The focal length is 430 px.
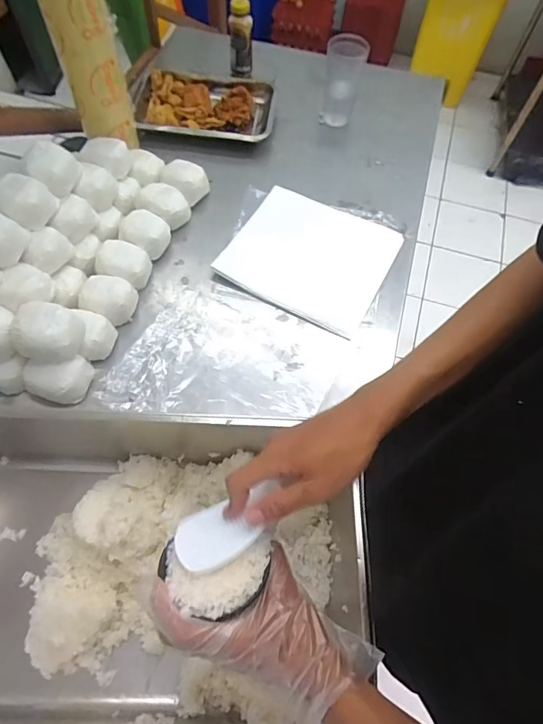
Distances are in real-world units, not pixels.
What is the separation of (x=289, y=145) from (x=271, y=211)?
0.239 metres

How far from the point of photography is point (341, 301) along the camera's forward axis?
732mm

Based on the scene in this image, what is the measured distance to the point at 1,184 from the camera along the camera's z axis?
658mm

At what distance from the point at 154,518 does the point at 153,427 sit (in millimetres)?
123

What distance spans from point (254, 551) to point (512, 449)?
277mm

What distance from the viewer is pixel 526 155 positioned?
193.8 centimetres

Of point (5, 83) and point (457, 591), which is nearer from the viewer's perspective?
point (457, 591)

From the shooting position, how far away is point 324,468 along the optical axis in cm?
33.3

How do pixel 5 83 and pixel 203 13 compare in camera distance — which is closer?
pixel 203 13

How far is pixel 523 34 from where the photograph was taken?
6.690ft

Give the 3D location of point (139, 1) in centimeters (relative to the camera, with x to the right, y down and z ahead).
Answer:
(-37.0, -100.6, 121.1)

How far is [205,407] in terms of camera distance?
0.648 metres

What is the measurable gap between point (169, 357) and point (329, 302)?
0.278m

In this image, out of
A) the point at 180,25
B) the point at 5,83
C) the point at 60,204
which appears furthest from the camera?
the point at 5,83

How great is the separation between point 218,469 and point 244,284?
330mm

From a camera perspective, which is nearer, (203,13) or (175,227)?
(175,227)

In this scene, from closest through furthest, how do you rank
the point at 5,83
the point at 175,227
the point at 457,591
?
the point at 457,591 → the point at 175,227 → the point at 5,83

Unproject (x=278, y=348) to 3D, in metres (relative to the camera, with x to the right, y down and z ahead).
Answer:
(0.011, -0.021, 0.701)

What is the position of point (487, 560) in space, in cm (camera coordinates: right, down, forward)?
(21.7, 19.9, 43.6)

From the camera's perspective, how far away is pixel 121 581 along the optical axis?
20.28 inches

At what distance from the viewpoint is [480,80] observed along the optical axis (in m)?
2.288

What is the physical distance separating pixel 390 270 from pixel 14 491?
0.683m

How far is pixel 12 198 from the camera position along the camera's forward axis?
2.078 feet
